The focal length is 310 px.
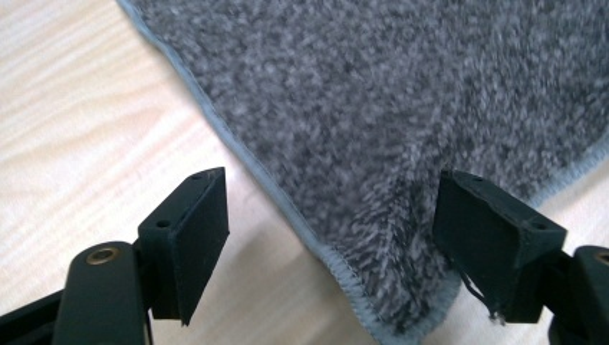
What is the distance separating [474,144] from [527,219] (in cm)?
4.9

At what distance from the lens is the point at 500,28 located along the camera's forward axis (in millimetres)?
140

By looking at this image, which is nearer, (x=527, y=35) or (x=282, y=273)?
(x=282, y=273)

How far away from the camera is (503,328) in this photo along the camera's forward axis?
0.336ft

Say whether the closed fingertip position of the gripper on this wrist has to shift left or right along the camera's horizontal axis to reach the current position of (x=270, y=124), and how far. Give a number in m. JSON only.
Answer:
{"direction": "left", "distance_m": 0.022}

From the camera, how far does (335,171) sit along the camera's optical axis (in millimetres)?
106

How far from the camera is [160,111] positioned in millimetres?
140

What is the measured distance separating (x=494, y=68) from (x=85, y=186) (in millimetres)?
176

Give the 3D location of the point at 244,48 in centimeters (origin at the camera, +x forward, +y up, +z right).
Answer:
(14.9, 5.9, -2.9)

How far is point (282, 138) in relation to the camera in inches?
4.50

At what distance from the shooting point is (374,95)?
0.405ft

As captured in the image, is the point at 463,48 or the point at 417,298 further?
the point at 463,48

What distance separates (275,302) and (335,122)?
68mm

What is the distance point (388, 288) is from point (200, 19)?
0.495 feet

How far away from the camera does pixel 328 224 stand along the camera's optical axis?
9.8 centimetres

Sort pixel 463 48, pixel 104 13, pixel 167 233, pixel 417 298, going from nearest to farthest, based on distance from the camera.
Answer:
pixel 167 233 < pixel 417 298 < pixel 463 48 < pixel 104 13

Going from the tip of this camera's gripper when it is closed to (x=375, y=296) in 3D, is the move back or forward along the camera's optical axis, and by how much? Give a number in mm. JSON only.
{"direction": "back", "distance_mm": 27}

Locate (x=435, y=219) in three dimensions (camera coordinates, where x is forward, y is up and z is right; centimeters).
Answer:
(9.3, -1.4, 3.9)

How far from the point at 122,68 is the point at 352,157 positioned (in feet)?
0.40

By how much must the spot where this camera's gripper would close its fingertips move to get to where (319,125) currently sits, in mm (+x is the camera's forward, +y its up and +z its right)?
(3, 25, -4)

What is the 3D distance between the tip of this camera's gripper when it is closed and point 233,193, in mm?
39

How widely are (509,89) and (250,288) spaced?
0.12m

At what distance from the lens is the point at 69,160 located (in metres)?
0.13

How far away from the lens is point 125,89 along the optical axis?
0.14 m

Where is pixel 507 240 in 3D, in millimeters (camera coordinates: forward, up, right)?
(68, -15, 44)

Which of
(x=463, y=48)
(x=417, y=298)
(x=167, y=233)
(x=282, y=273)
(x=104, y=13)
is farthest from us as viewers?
(x=104, y=13)
